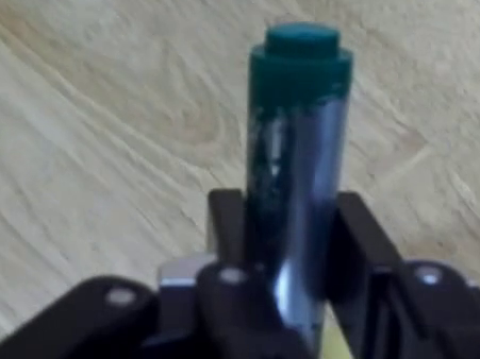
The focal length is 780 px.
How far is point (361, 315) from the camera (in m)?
0.141
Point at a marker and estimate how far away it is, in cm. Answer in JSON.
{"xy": [298, 62], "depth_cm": 14.1}
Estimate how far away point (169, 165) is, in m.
0.340
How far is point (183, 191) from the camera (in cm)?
34.2
